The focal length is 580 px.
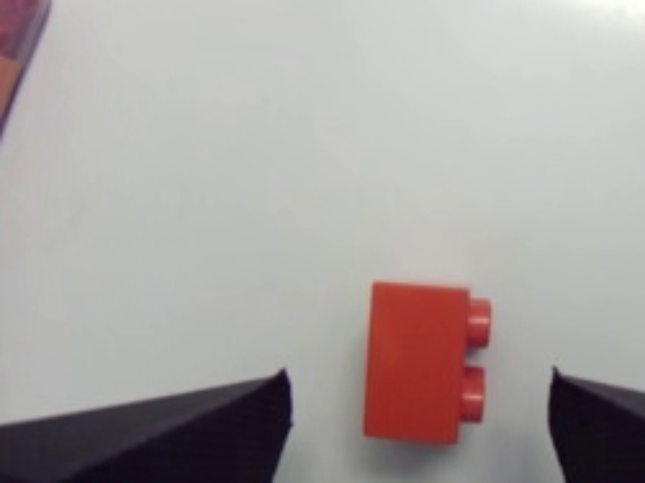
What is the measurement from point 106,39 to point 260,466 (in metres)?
0.141

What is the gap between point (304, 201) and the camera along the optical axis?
0.496 feet

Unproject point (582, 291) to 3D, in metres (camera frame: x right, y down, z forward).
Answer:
(0.063, 0.012, 0.131)

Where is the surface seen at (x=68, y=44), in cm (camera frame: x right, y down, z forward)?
(-8.8, -6.5, 17.7)

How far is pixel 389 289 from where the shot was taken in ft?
0.372

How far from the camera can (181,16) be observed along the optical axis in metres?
0.165

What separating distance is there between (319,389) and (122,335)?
6.2 cm

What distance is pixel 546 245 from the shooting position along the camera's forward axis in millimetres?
134

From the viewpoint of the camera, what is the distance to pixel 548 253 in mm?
134

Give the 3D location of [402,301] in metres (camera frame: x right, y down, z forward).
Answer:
(0.015, 0.012, 0.113)

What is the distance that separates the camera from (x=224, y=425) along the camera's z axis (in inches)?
3.24

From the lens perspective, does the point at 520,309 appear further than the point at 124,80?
No

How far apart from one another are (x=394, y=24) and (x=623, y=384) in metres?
0.111

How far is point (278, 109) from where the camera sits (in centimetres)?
15.5

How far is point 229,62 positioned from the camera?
0.159 metres

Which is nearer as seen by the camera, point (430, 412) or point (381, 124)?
point (430, 412)

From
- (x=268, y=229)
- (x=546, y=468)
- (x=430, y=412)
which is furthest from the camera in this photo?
(x=268, y=229)

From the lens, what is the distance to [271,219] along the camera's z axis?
15.4 centimetres

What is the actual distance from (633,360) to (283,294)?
3.58 inches

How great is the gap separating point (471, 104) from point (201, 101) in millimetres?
75

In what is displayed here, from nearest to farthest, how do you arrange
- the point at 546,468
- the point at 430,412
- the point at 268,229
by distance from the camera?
the point at 430,412 → the point at 546,468 → the point at 268,229

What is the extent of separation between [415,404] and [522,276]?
46mm

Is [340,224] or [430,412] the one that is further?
[340,224]
